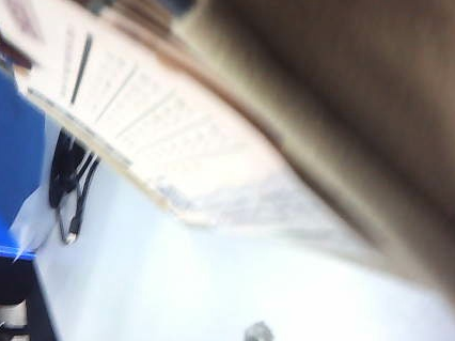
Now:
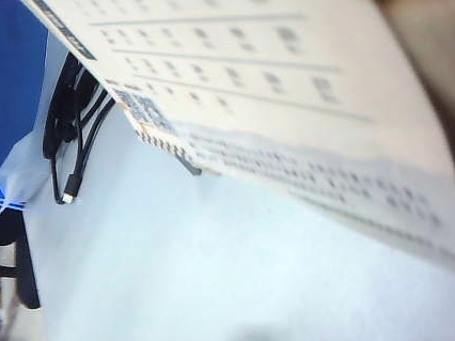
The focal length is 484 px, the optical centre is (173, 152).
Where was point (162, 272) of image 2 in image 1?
[143, 272]
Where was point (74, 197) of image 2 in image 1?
[77, 234]
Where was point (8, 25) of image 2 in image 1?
[11, 104]
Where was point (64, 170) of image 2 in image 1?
[67, 214]
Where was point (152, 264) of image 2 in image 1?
[136, 269]
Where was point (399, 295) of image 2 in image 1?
[259, 245]
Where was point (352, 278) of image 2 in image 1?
[240, 242]
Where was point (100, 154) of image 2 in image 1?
[95, 198]
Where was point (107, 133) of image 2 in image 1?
[98, 181]
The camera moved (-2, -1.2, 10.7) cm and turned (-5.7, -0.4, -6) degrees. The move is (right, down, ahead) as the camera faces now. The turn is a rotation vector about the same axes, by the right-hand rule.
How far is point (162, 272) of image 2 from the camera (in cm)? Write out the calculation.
Same point in image 1: (143, 272)
Lens distortion: small
Corrected for the turn = (143, 272) rotated by (5.7, 0.4, 6) degrees = (137, 218)
Disparity in y = 218 − 272 = -54 px
Pixels from centre = 218 − 152 = 66 px
Depth = (focal length × move down − pixels from centre × move ahead) / disparity = (484 × (-1.2) − 66 × 10.7) / (-54) = (-580.8 − 706.2) / (-54) = -1287 / (-54) = 23.8 cm
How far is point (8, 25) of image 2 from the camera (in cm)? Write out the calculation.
Same point in image 1: (11, 104)
Lens distortion: small
Corrected for the turn = (11, 104) rotated by (5.7, 0.4, 6) degrees = (21, 38)
Disparity in x = 21 − 8 = 13 px
Pixels from centre = 21 − 173 = -152 px
Depth = (focal length × move right − pixels from centre × move ahead) / disparity = (484 × (-2) − (-152) × 10.7) / 13 = (-968 − (-1626.4)) / 13 = 658.4 / 13 = 50.6 cm
